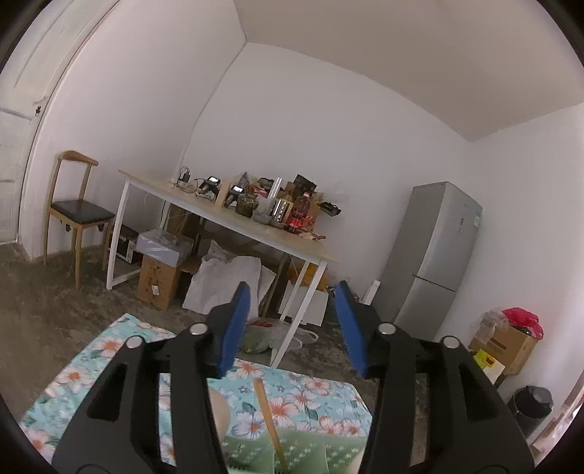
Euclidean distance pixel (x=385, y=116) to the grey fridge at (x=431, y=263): 1.68 m.
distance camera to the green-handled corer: Not in this picture.
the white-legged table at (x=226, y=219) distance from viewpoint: 0.95 m.
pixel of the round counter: No round counter visible.
